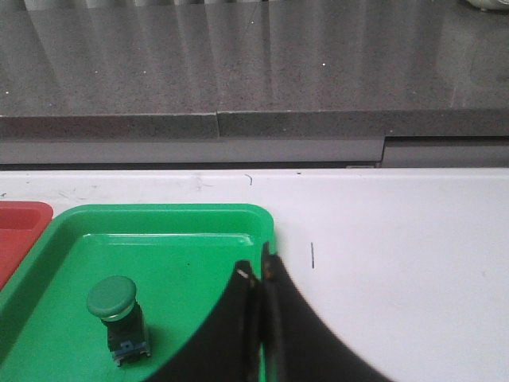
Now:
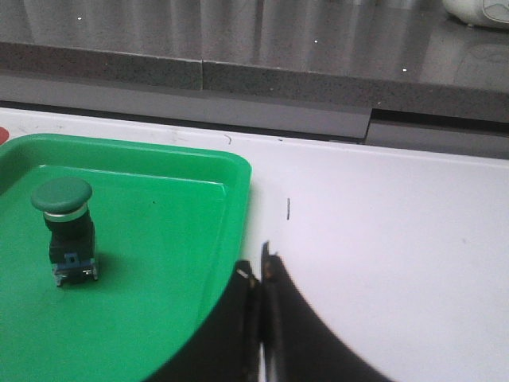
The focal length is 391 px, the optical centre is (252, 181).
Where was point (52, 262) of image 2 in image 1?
[110, 350]
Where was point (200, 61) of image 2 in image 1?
[214, 113]
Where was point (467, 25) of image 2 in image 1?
[480, 9]
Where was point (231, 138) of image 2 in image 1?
[252, 177]
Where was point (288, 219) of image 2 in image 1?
[313, 267]
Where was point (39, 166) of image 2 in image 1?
[83, 236]
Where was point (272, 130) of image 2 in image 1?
[290, 163]
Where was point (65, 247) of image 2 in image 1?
[120, 337]
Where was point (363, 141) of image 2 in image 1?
[380, 163]
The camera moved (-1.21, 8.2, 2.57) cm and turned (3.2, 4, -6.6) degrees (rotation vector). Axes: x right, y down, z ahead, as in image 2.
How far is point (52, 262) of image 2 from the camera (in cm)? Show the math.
In image 1: (110, 350)
Lens distortion: small
Without the rotation = (110, 350) rotated by (-3.2, -4, 6.6) degrees = (53, 362)
Disparity in y = 362 - 262 = 100 px
Pixels from centre = 362 - 181 = 181 px
Depth = (focal length * move down - pixels from centre * move ahead) / disparity = (391 * 8.2 - 181 * 2.57) / 100 = (3206.2 - 465.17) / 100 = 2741.03 / 100 = 27.4 cm
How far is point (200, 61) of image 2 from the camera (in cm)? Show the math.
In image 1: (214, 113)
Lens distortion: small
Without the rotation = (214, 113) rotated by (-3.2, -4, 6.6) degrees = (194, 129)
Disparity in y = 129 - 61 = 68 px
Pixels from centre = 129 - 181 = -52 px
Depth = (focal length * move down - pixels from centre * move ahead) / disparity = (391 * 8.2 - (-52) * 2.57) / 68 = (3206.2 - (-133.64)) / 68 = 3339.84 / 68 = 49.1 cm
